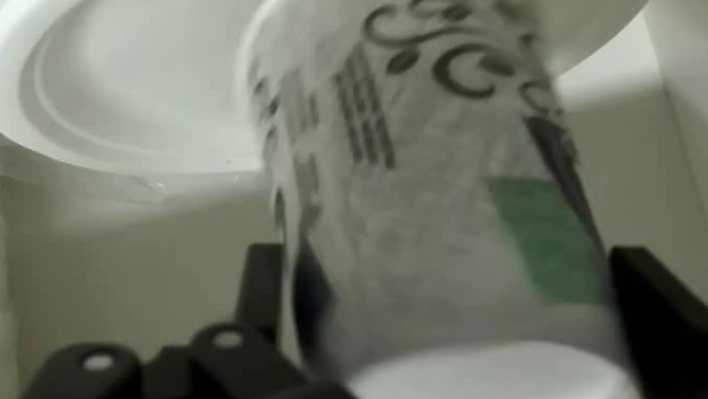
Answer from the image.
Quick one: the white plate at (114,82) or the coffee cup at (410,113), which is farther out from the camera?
white plate

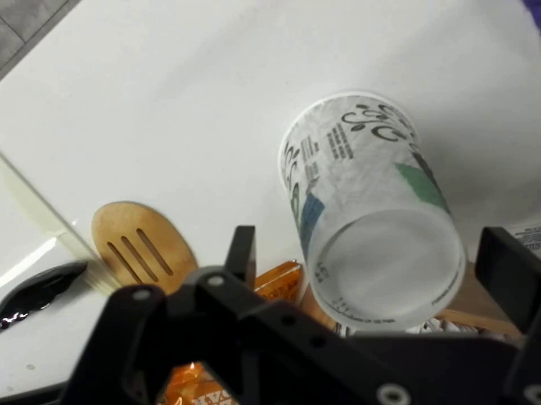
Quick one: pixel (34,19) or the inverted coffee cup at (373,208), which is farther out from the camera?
pixel (34,19)

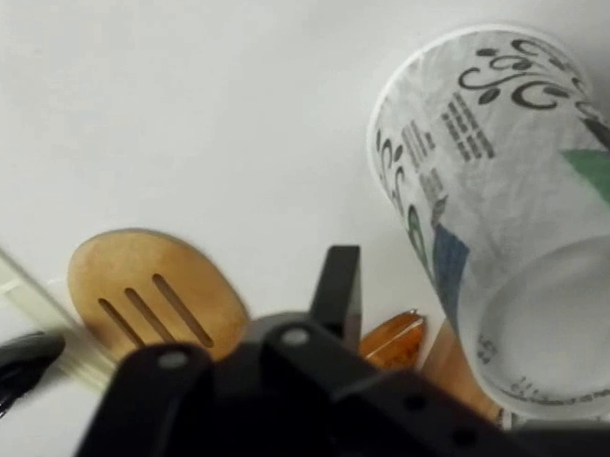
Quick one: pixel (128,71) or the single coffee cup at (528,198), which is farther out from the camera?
pixel (128,71)

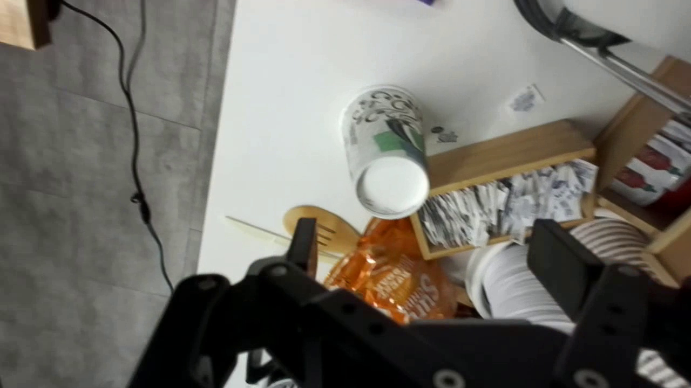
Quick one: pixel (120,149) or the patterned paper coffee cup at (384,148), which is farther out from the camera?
pixel (120,149)

